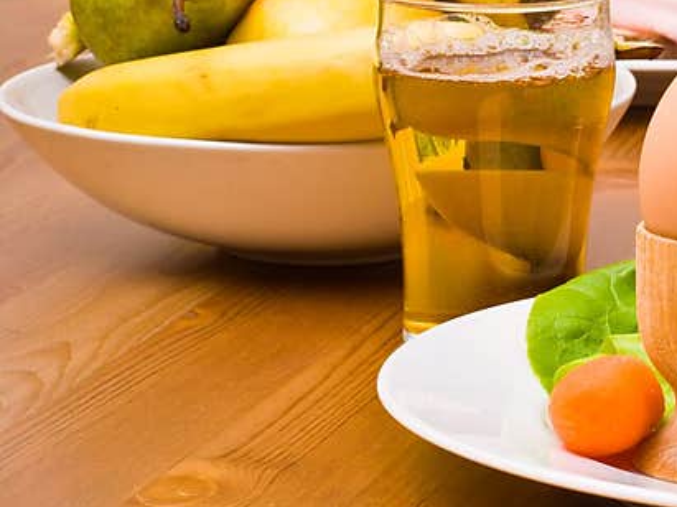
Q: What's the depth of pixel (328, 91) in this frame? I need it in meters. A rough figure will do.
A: 1.01 m
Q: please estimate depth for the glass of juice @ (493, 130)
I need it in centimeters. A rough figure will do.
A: 97 cm
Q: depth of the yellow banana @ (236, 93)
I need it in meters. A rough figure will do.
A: 1.02 m
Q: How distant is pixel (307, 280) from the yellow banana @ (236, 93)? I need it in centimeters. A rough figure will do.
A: 7 cm
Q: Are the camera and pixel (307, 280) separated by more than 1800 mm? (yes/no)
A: no
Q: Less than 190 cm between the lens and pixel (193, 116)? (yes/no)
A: yes
